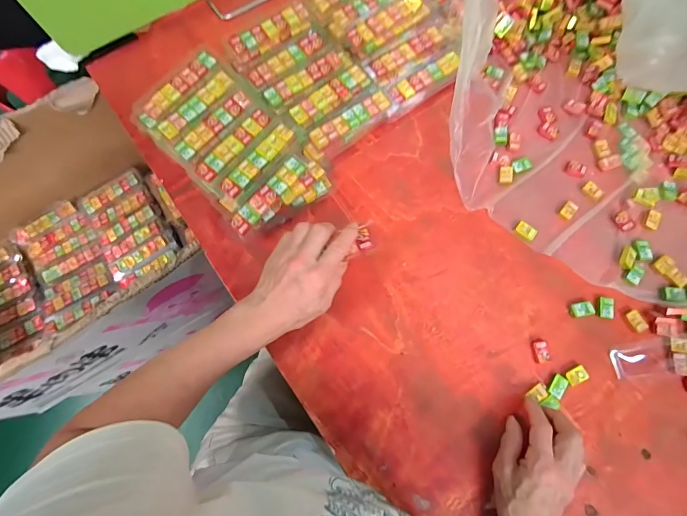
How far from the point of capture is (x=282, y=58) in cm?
50.5

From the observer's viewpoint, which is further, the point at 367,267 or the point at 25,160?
the point at 25,160

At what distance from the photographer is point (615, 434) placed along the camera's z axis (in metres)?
0.423

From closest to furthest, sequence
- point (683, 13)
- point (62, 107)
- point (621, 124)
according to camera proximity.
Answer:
point (683, 13)
point (621, 124)
point (62, 107)

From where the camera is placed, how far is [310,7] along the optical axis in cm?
52.0

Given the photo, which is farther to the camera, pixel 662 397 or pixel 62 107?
pixel 62 107

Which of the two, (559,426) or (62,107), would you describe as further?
(62,107)

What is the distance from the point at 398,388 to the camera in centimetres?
43.2

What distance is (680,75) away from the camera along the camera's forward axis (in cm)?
41.9

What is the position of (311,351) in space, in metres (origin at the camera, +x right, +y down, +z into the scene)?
(-0.040, 0.115, 0.443)

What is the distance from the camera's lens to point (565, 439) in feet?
1.225

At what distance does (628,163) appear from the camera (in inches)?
19.80

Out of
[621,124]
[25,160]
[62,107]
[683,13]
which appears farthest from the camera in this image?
[25,160]

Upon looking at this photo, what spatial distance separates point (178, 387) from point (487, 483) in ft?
1.158

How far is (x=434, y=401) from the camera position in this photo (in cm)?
43.2

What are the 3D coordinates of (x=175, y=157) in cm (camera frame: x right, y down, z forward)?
(-22.2, -13.3, 47.5)

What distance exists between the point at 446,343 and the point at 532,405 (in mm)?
113

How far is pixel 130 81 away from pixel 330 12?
0.311 m

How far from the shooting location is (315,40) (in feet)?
1.675

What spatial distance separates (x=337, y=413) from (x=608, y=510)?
1.052ft

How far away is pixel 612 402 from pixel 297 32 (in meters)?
0.636

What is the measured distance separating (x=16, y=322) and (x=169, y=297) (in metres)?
0.384

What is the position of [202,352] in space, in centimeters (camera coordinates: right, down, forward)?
(-14.1, 9.4, 35.9)
